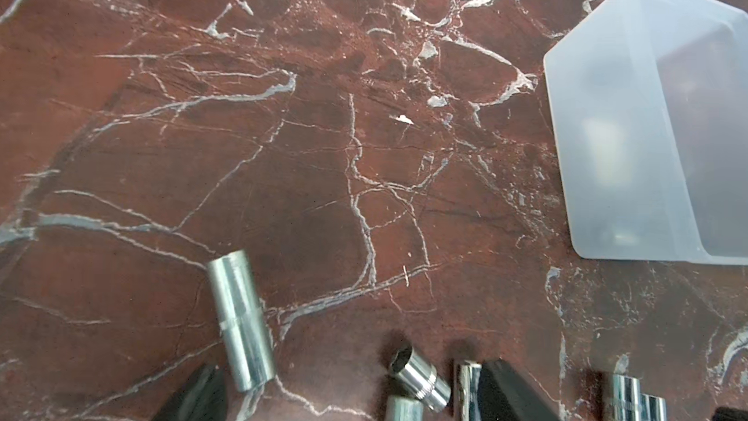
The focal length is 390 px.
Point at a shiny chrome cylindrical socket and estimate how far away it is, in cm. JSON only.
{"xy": [246, 335], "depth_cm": 15.0}
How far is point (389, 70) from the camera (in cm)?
22.6
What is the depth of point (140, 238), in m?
0.159
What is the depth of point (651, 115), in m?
0.194
